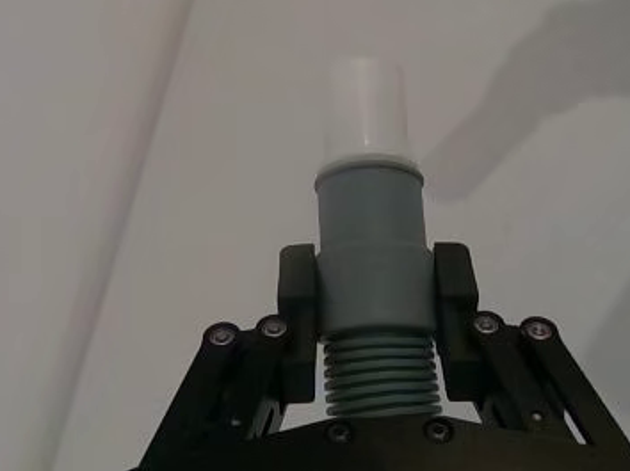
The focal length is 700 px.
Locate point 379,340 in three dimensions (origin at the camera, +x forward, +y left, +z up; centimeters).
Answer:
(15.1, -1.4, -2.2)

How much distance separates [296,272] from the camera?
6.27 inches

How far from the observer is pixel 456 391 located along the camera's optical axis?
0.150 metres

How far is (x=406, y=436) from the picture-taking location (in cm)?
11.1

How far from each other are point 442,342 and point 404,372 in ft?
0.034

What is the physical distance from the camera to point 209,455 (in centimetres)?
10.9

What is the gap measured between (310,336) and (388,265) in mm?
23

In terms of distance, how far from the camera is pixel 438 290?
0.512 feet

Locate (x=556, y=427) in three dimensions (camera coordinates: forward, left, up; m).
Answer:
(0.125, -0.043, -0.034)

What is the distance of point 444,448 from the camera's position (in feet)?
0.357

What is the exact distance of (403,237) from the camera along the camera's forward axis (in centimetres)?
16.0

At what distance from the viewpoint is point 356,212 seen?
0.527ft

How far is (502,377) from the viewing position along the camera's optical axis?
13.9 centimetres

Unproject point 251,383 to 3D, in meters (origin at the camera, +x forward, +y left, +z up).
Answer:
(0.139, 0.012, -0.029)
